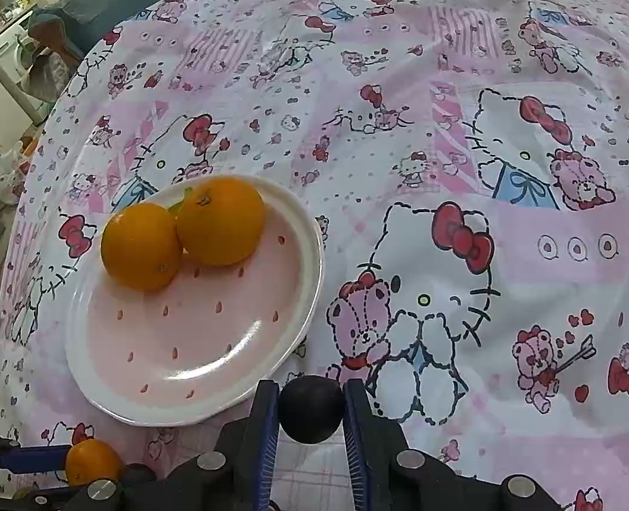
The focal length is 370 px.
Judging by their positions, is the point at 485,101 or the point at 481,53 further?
the point at 481,53

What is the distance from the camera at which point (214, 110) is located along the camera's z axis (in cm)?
36.1

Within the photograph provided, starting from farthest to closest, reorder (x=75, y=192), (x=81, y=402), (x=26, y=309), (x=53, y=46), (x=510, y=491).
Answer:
1. (x=53, y=46)
2. (x=75, y=192)
3. (x=26, y=309)
4. (x=81, y=402)
5. (x=510, y=491)

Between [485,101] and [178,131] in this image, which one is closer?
[485,101]

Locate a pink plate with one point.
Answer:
[129,397]

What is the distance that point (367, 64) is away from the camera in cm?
35.6

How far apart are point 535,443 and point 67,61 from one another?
0.680m

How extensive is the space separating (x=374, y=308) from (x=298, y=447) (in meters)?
0.089

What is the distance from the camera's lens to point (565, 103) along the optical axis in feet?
0.834

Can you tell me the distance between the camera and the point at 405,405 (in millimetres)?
175

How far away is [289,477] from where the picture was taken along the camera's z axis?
16.7 cm

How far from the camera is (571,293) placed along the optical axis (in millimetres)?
179

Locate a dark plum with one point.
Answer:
[312, 409]

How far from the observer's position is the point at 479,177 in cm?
23.5

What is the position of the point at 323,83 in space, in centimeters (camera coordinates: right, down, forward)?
(0.9, -17.1, 33.6)

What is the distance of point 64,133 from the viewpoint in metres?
0.387

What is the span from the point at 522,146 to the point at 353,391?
0.793 ft

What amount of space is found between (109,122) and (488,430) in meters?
0.473

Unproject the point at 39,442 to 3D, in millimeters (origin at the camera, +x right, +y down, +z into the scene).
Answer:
(-212, 135, 194)
